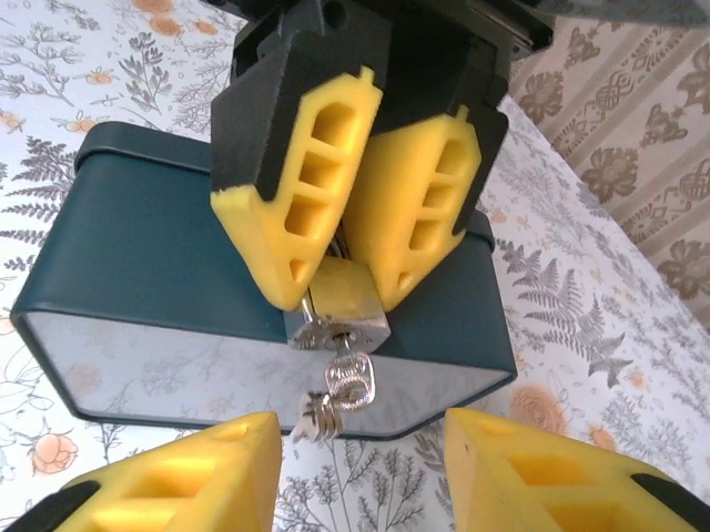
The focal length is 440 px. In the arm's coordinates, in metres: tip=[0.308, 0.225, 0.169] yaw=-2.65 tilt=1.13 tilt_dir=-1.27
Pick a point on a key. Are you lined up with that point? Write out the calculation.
Key: at (350, 380)
Spot straight below the gripper: (243, 522)
Error right in the picture ≈ 0.005 m
Error up in the picture ≈ 0.019 m
Picture right, in the arm's axes = (cos(yaw), sin(yaw)) = (cos(-2.65), sin(-2.65)) = (-0.882, -0.472)
Picture up, in the arm's axes = (-sin(yaw), cos(yaw)) = (0.472, -0.882)
Move = error right × picture right + error up × picture up = 0.005 × (-0.882, -0.472) + 0.019 × (0.472, -0.882) = (0.005, -0.019) m
New position = tip + move = (0.308, 0.225) + (0.005, -0.019) = (0.313, 0.206) m
Distance to move = √(0.005² + (-0.019)²) = 0.01965 m
Lined up (within 0.02 m)? 0.01965 < 0.02, so yes
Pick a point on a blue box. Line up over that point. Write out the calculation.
Blue box: at (168, 233)
Spot straight below the gripper: (243, 522)
Error right in the picture ≈ -0.054 m
Error up in the picture ≈ 0.064 m
Picture right, in the arm's axes = (cos(yaw), sin(yaw)) = (cos(-2.65), sin(-2.65)) = (-0.882, -0.472)
Picture up, in the arm's axes = (-sin(yaw), cos(yaw)) = (0.472, -0.882)
Move = error right × picture right + error up × picture up = -0.054 × (-0.882, -0.472) + 0.064 × (0.472, -0.882) = (0.078, -0.031) m
New position = tip + move = (0.308, 0.225) + (0.078, -0.031) = (0.386, 0.194) m
Distance to move = √(0.078² + (-0.031)²) = 0.084 m
Lined up before the move (within 0.02 m)? 0.084 ≥ 0.02, so no
